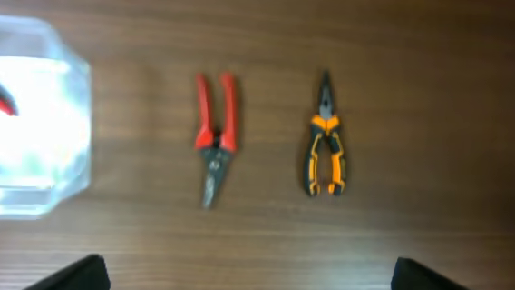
jaw tip to the orange-and-black pliers at pixel (325, 123) distance:
12.2 in
sideways offset of the red-handled pliers at pixel (214, 144) from fingertips:
left by 1.9 in
the red-handled pliers at pixel (214, 144) forward separation from the jaw tips along the tool axis:
10.9 in
